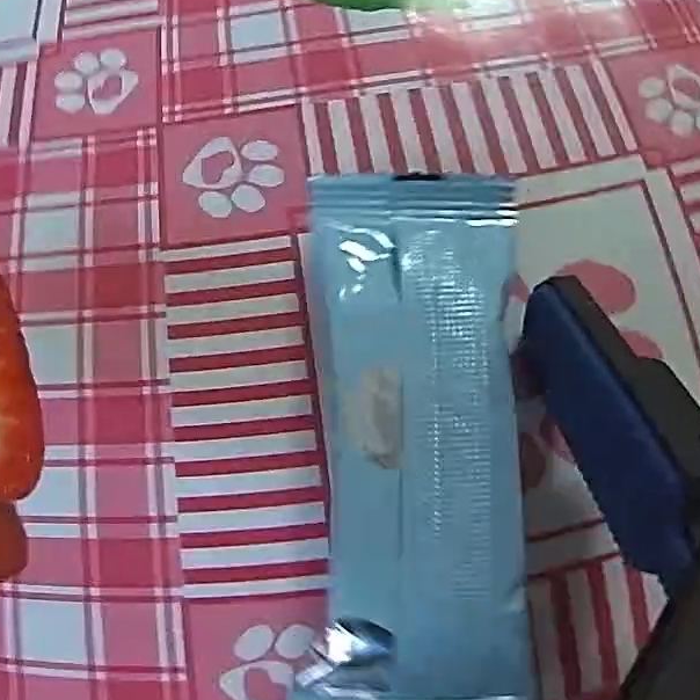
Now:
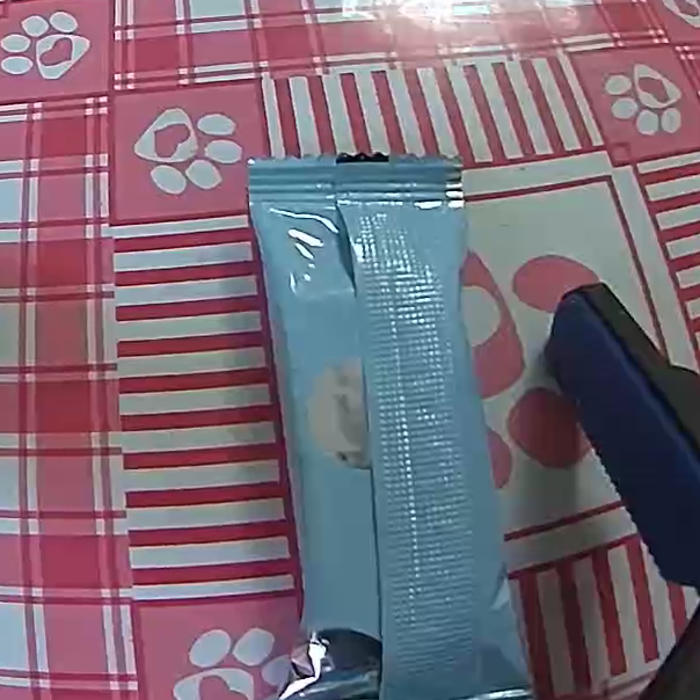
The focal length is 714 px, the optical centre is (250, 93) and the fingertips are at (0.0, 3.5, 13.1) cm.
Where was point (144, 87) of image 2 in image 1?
[190, 117]
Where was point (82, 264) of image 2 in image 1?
[136, 287]
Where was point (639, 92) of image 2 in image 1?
[673, 92]
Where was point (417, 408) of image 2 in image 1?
[450, 416]
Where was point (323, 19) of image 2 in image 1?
[360, 40]
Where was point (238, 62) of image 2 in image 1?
[278, 88]
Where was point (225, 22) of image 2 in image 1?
[265, 50]
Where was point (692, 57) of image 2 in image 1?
out of view
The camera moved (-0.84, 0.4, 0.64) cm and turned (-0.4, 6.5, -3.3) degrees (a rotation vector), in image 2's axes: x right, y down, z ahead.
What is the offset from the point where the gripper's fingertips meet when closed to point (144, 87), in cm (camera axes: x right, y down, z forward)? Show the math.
In image 1: (190, 117)
Lens distortion: small
Without the rotation = (190, 117) rotated by (0.4, -6.5, 3.3) degrees = (106, 106)
Parallax in x = 106 - 144 = -38 px
Pixels from centre = 106 - 250 = -144 px
Depth = (focal length * move right - pixels from centre * move ahead) / parallax = (714 * (-0.84) - (-144) * 0.64) / (-38) = (-599.76 - (-92.16)) / (-38) = -507.6 / (-38) = 13.4 cm
Right of the camera = (x - centre x) * depth / focal length = (144 - 250) * 13.4 / 714 = -2.0 cm
Down from the camera = (y - centre y) * depth / focal length = (87 - 93) * 13.4 / 714 = -0.1 cm
Offset = (right, down, depth) - fingertips = (-2.0, -0.1, 13.4) - (0.0, 3.5, 13.1) = (-2.0, -3.6, 0.3) cm
Between the fingers? no
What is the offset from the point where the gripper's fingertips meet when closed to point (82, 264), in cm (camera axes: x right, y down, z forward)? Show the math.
In image 1: (136, 287)
Lens distortion: small
Without the rotation = (136, 287) rotated by (0.4, -6.5, 3.3) degrees = (40, 277)
Parallax in x = 40 - 82 = -42 px
Pixels from centre = 40 - 250 = -210 px
Depth = (focal length * move right - pixels from centre * move ahead) / parallax = (714 * (-0.84) - (-210) * 0.64) / (-42) = (-599.76 - (-134.4)) / (-42) = -465.36 / (-42) = 11.1 cm
Right of the camera ≈ -2.7 cm
Down from the camera ≈ 2.8 cm
Offset = (right, down, depth) - fingertips = (-2.7, 2.8, 11.1) - (0.0, 3.5, 13.1) = (-2.7, -0.7, -2.0) cm
Between the fingers? maybe
